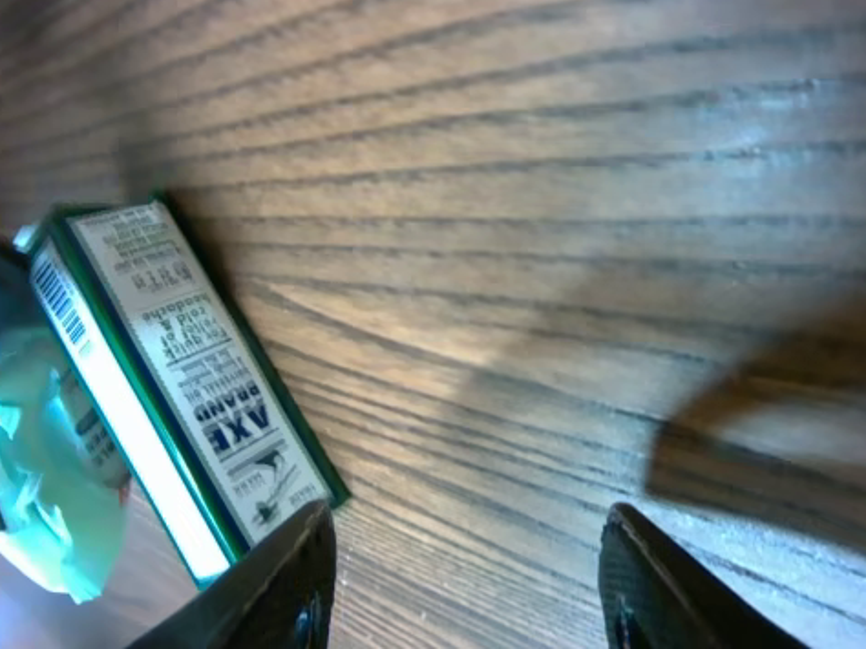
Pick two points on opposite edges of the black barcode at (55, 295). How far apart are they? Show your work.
Real size ≈ 2.1 cm
Endpoints: (39, 263), (79, 343)
Apparent size = √((79 - 39)² + (343 - 263)²) = 89 px
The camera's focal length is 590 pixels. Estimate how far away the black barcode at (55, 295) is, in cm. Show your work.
Depth = focal length × real size / apparent size = 590 × 2.1 / 89 = 13.9 cm
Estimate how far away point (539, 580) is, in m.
0.123
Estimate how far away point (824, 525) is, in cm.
8.8
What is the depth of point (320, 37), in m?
0.108
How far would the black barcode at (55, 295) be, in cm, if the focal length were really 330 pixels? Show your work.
Depth = focal length × real size / apparent size = 330 × 2.1 / 89 = 7.8 cm
